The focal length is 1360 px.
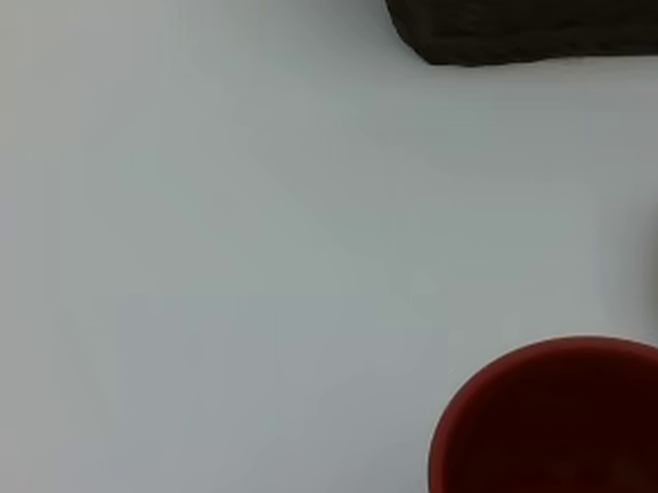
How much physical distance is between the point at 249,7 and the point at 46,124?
104 millimetres

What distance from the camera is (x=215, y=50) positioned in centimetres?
56.7

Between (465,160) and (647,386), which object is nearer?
(647,386)

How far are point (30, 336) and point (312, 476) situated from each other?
0.371 ft

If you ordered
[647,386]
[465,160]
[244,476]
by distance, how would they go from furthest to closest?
[465,160] → [244,476] → [647,386]

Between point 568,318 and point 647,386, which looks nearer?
point 647,386

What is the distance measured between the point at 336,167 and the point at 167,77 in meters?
0.09

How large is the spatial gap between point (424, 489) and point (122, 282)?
5.31 inches

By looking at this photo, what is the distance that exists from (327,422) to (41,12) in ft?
0.80

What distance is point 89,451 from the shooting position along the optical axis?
440 mm

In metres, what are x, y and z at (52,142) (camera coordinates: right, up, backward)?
(-0.108, 0.040, -0.533)

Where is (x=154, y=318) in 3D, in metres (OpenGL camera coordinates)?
(-0.061, -0.025, -0.475)

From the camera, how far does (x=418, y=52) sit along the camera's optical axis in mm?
554

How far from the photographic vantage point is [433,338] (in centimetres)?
46.7

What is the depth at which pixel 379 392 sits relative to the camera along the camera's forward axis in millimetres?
453

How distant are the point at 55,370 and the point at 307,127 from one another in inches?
5.65

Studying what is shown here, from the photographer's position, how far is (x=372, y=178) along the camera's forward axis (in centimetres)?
51.7

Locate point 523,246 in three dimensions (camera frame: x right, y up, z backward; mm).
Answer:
(70, 0, -494)

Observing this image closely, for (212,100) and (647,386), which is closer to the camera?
(647,386)

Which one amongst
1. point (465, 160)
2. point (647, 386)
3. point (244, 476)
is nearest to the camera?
point (647, 386)

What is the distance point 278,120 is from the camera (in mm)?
540

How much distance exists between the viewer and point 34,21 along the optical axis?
0.58m

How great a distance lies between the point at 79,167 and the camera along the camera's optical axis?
1.719ft
